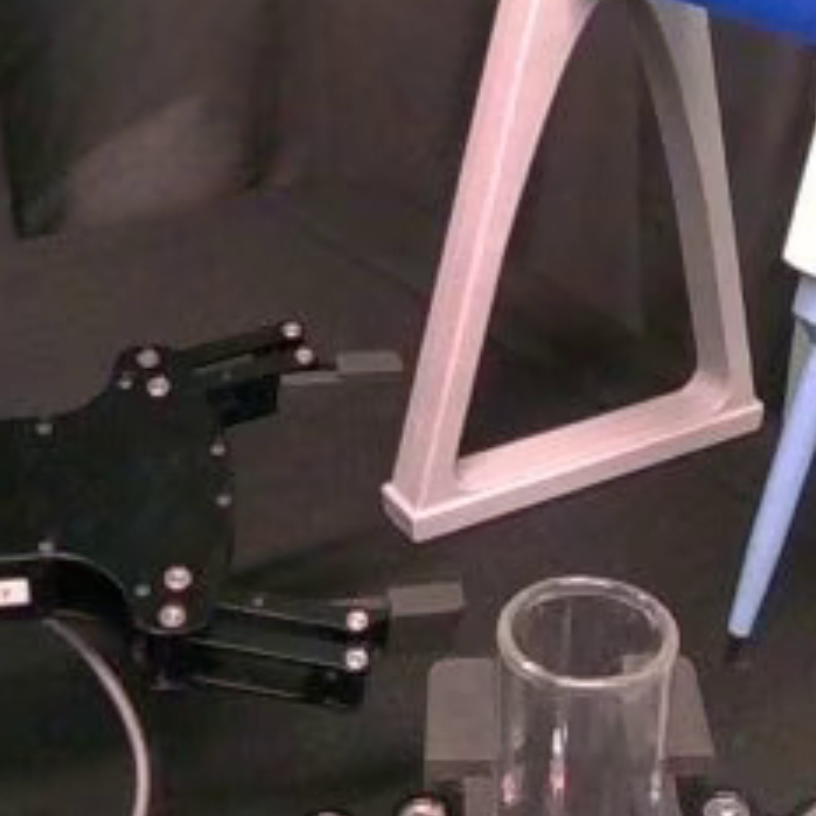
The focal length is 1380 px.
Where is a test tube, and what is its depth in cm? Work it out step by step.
Pixel: (586, 642)
Endpoints: (499, 778), (663, 781)
Apparent size = √((663 - 499)² + (781 - 778)²) = 164 px
Real size ≈ 1.7 cm
Distance from the camera = focal length · real size / apparent size = 1380 · 1.7 / 164 = 14.3 cm
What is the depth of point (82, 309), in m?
0.68
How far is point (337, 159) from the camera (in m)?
0.83
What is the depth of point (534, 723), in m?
0.14
